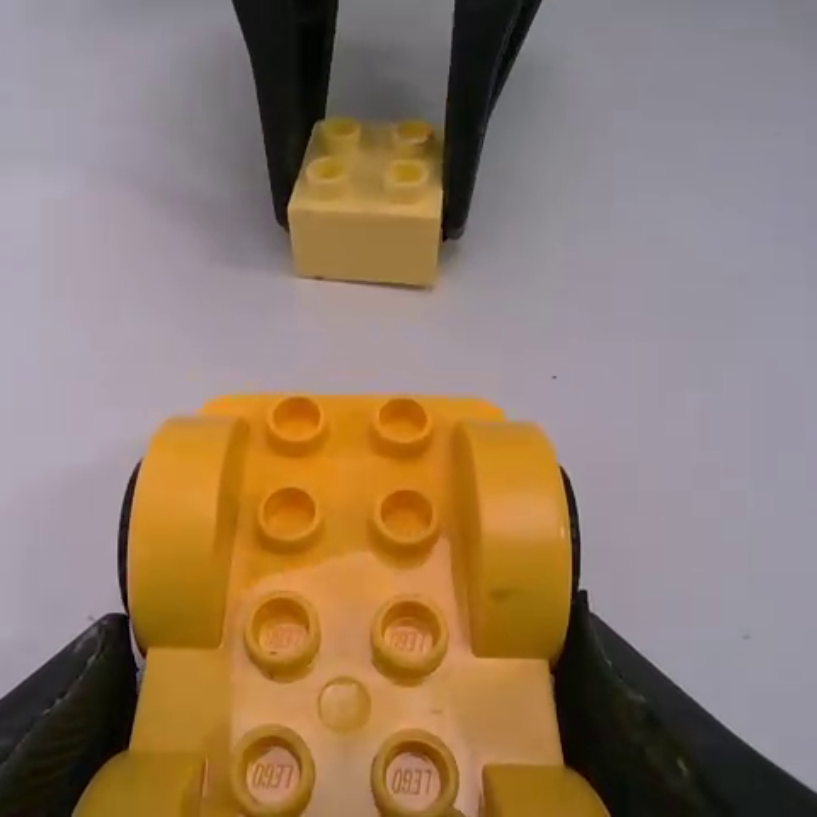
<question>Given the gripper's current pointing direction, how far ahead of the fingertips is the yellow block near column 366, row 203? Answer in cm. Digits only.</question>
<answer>7.4</answer>
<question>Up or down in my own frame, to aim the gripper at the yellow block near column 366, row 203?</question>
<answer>up</answer>
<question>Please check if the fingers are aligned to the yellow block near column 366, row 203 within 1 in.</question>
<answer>No</answer>
